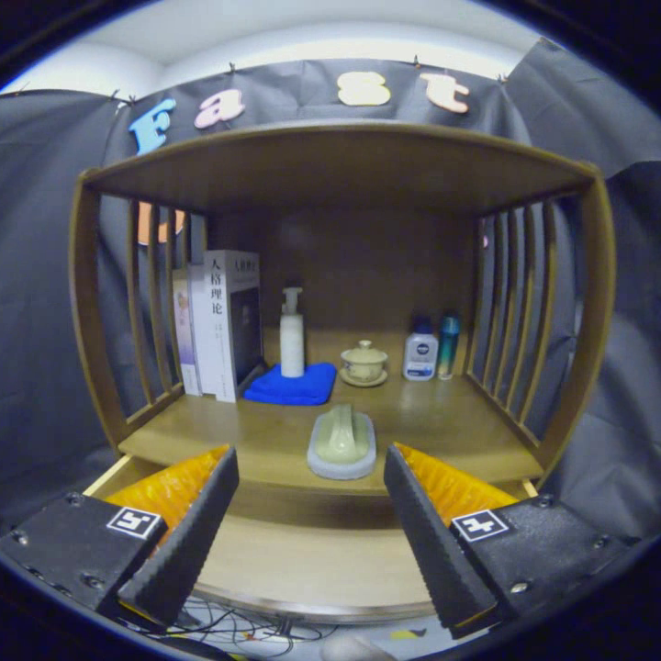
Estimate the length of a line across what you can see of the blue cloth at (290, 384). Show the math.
Physical size ≈ 14.0 cm
Opposite edges: (252, 384), (333, 384)
Apparent size = 333 − 252 = 81 px
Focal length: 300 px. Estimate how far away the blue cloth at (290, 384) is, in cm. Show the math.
Distance = focal length × physical size ÷ apparent size = 300 × 14.0 ÷ 81 = 51.9 cm
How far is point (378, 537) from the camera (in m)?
0.275
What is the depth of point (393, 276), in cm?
53.4
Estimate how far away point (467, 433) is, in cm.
34.7
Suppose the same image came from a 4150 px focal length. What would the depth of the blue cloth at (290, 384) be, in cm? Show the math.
Distance = focal length × physical size ÷ apparent size = 4150 × 14.0 ÷ 81 = 717.3 cm
